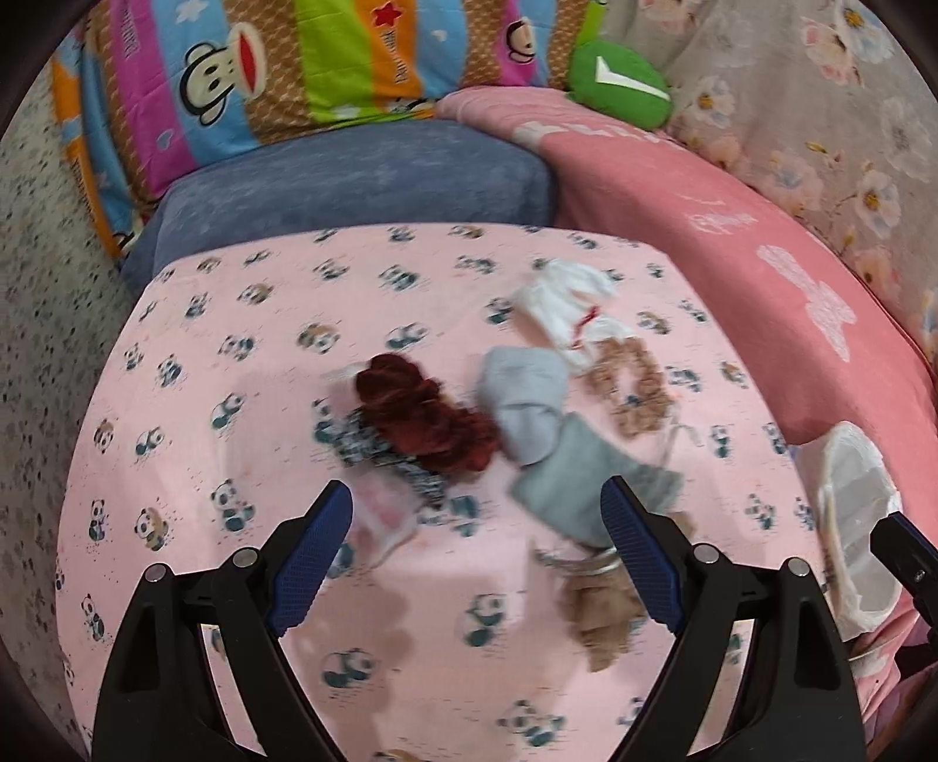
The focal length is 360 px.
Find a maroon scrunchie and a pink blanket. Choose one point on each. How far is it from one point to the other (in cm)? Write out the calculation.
Maroon scrunchie: pixel (451, 440), depth ≈ 17.9 cm
Pink blanket: pixel (656, 199), depth ≈ 44.4 cm
Difference in the image plane ≈ 41.7 cm
Depth difference = 44.4 − 17.9 = 26.5 cm
Distance = √(difference in the image plane² + depth difference²) = √(41.7² + 26.5²) = 49.4 cm
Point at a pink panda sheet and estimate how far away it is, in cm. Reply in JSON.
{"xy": [203, 440], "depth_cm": 19.8}
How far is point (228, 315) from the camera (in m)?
0.268
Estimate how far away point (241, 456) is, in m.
0.197
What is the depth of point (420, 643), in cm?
15.2
